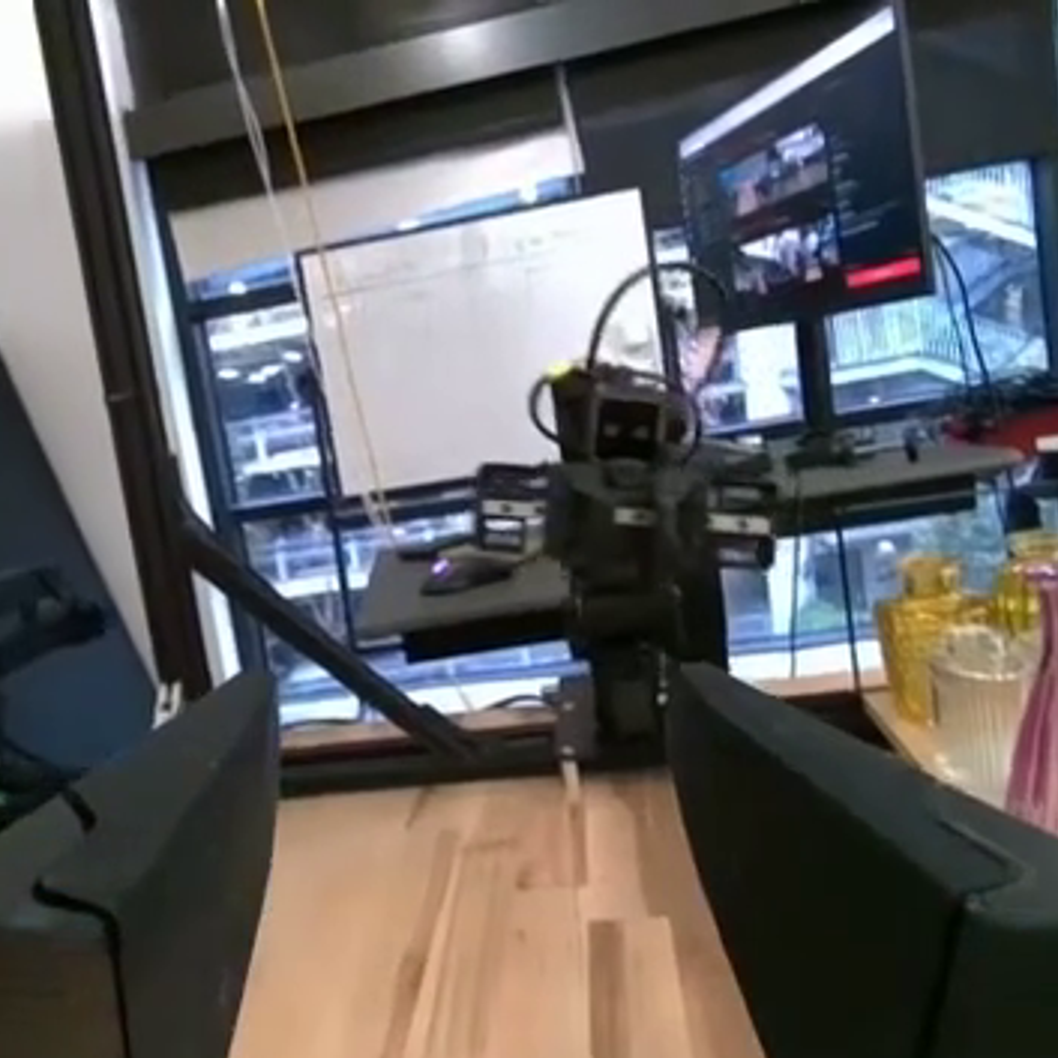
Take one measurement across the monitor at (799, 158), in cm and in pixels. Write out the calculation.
Actual span ≈ 30.7 cm
Edge pixels: (785, 73), (826, 312)
Span in pixels = √((826 - 785)² + (312 - 73)²) = 242 px
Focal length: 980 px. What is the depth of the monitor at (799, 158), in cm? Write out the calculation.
Depth = focal length × actual span / span in pixels = 980 × 30.7 / 242 = 124.3 cm
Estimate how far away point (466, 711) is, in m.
0.974
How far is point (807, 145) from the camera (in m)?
1.217
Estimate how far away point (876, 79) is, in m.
1.071
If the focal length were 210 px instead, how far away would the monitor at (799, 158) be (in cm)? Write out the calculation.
Depth = focal length × actual span / span in pixels = 210 × 30.7 / 242 = 26.6 cm
